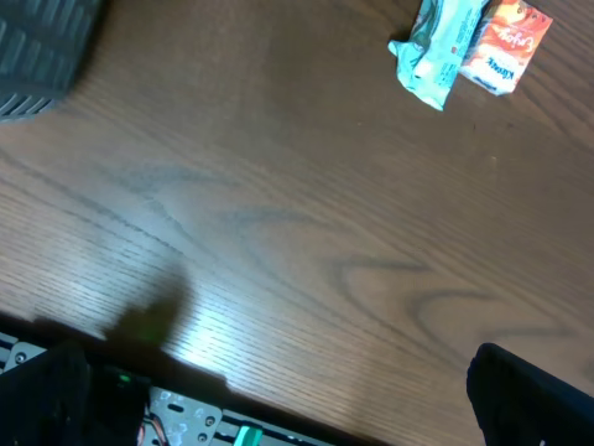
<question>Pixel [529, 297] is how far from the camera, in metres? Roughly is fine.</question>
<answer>around 0.45 metres</answer>
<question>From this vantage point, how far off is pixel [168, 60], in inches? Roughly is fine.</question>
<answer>around 14 inches</answer>
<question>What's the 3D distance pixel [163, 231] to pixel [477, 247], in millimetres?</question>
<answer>around 320 millimetres</answer>
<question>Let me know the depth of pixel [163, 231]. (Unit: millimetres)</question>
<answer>around 373 millimetres</answer>
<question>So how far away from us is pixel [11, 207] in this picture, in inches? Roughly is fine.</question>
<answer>around 14 inches</answer>
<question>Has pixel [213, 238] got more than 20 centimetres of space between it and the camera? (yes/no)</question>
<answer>yes</answer>
